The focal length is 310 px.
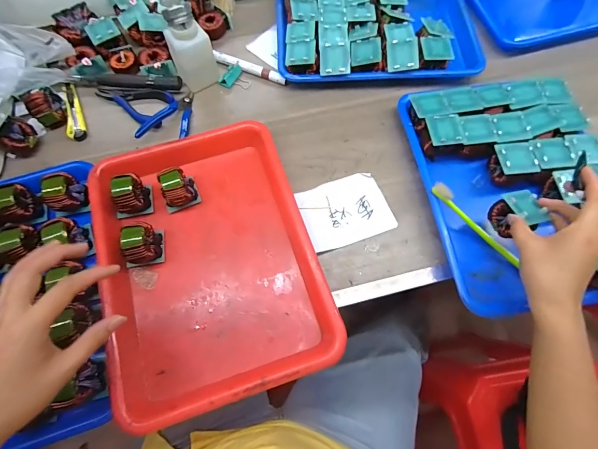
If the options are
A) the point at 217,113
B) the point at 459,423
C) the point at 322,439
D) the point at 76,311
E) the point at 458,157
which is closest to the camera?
the point at 76,311

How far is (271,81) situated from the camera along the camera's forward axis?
1.718 feet

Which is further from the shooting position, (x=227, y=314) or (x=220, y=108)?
(x=220, y=108)

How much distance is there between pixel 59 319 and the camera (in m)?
0.32

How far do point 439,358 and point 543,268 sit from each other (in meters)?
0.79

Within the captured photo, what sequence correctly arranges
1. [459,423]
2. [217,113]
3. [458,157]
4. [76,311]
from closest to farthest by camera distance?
[76,311] < [458,157] < [217,113] < [459,423]

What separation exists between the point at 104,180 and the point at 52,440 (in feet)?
0.99

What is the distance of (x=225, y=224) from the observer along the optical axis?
0.43 meters

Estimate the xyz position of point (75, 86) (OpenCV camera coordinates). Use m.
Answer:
(-0.371, -0.228, 0.512)

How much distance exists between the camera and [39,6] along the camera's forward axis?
0.55 metres

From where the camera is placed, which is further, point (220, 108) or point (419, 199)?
point (220, 108)

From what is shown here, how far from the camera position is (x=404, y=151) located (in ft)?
1.58

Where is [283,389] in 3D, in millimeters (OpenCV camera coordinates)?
(-29, 294, 552)

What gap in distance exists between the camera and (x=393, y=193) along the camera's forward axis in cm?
45.3

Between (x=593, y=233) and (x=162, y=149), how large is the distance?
0.50 m

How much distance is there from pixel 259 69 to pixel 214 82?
7.7 cm

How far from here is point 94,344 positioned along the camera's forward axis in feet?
0.82

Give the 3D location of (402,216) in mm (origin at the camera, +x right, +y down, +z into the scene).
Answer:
(143, -11, 439)

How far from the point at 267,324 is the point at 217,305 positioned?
0.07m

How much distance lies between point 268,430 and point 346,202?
320mm

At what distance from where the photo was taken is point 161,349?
14.40 inches

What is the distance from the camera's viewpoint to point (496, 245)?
0.39m
